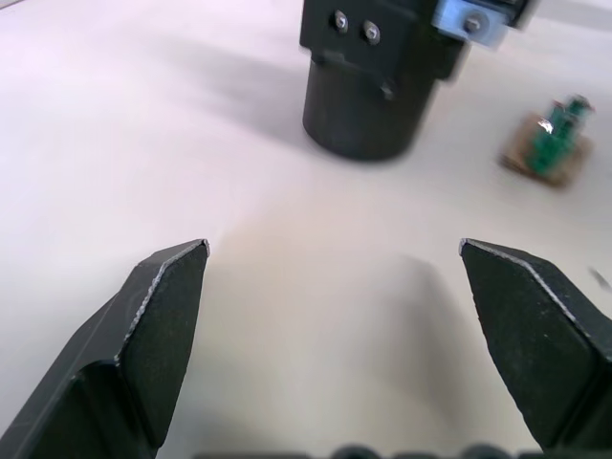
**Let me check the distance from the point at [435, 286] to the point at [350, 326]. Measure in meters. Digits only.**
0.031

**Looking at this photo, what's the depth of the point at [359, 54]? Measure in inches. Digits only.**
4.5

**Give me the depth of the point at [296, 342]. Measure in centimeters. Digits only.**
10.2

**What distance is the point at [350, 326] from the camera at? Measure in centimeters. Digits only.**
10.7

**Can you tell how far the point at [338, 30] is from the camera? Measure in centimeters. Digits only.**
11.3

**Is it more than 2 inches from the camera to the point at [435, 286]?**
yes

